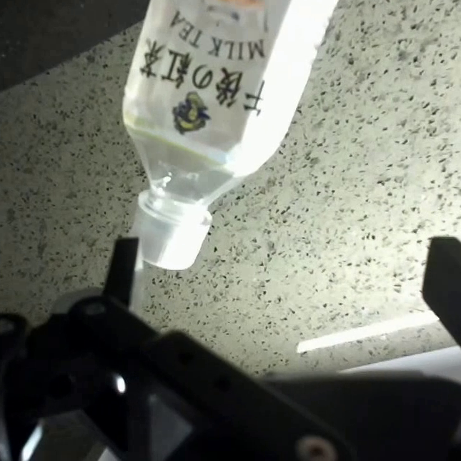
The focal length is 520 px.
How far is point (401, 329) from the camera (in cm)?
36.3
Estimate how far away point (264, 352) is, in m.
0.396
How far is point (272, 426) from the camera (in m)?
0.073
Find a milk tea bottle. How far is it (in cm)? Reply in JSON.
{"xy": [221, 55], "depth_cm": 17.2}
